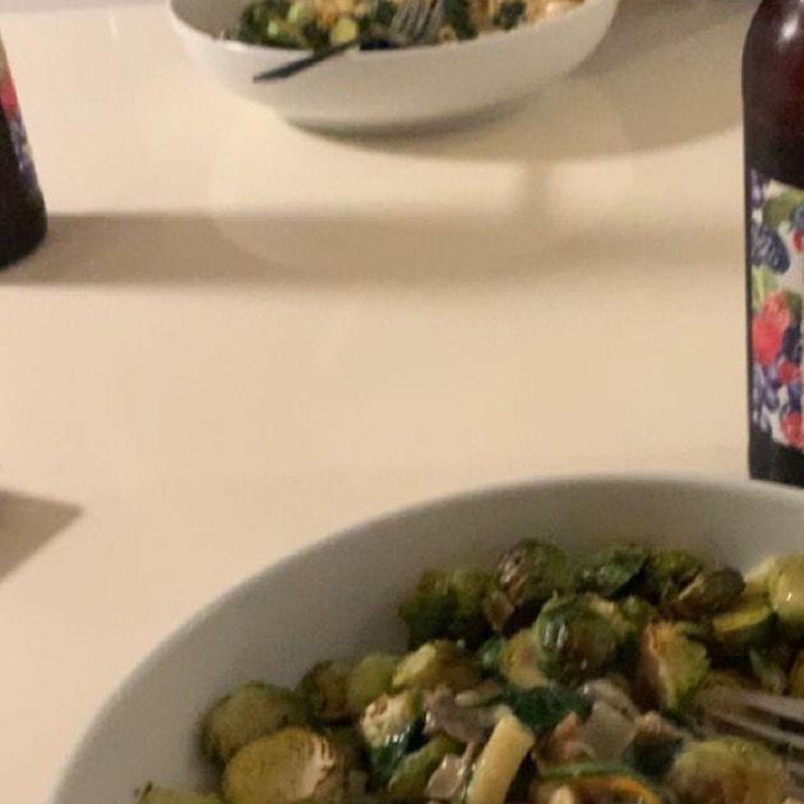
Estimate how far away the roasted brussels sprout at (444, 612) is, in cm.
64.7
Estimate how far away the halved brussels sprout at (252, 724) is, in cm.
60.0
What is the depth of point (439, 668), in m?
0.628
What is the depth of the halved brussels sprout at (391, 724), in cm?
61.8
